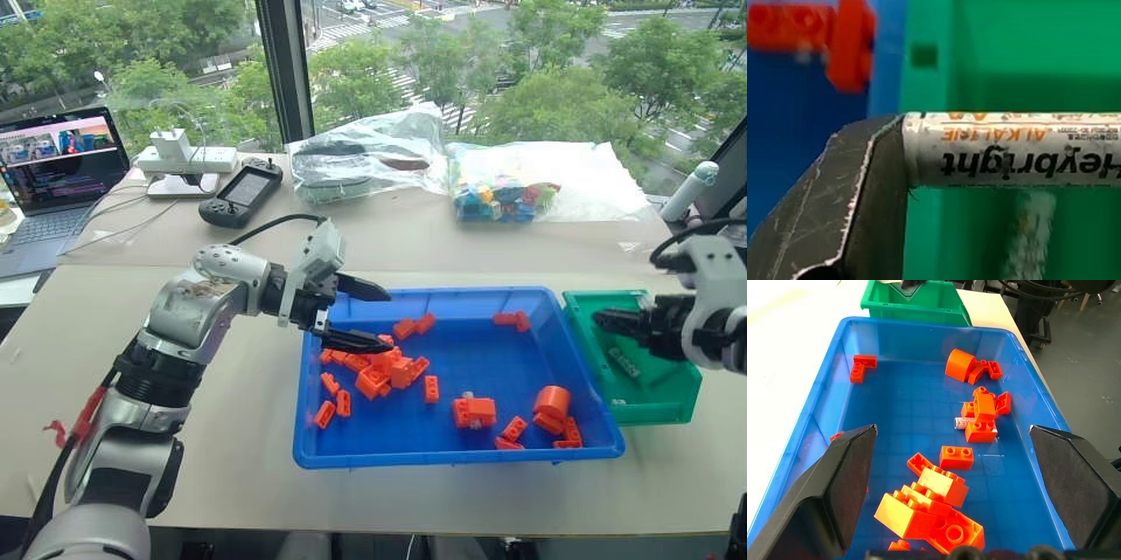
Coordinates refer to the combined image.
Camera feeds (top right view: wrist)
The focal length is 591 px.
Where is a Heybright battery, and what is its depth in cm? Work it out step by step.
Location: (1041, 149)
Edges: (1039, 113), (1039, 185)
Size in the image = 185 - 113 = 72 px
Real size ≈ 1.2 cm
Distance = focal length · real size / size in the image = 591 · 1.2 / 72 = 9.8 cm
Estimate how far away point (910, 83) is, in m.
0.12
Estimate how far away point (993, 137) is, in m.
0.10
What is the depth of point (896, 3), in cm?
15.7
